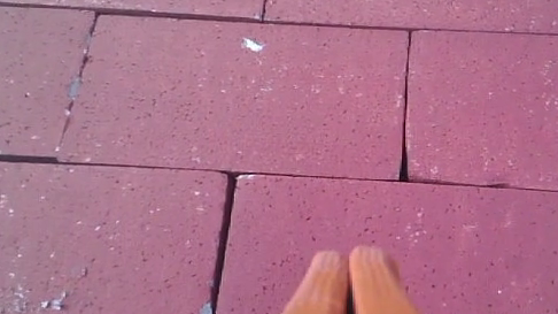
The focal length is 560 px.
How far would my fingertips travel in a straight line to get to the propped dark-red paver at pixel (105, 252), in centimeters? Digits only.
30.4
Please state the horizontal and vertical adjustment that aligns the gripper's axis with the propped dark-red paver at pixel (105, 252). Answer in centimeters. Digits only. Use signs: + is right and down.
[-16.0, 12.7]
